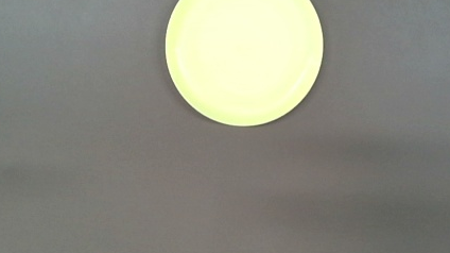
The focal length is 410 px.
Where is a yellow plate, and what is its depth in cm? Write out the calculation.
Location: (243, 43)
Edge pixels: (166, 45), (322, 45)
Size in the image = 322 - 166 = 156 px
Actual size ≈ 18.6 cm
Depth = focal length × actual size / size in the image = 410 × 18.6 / 156 = 48.9 cm
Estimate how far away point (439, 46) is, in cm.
49.7
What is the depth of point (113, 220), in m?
0.541
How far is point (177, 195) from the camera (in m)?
0.534
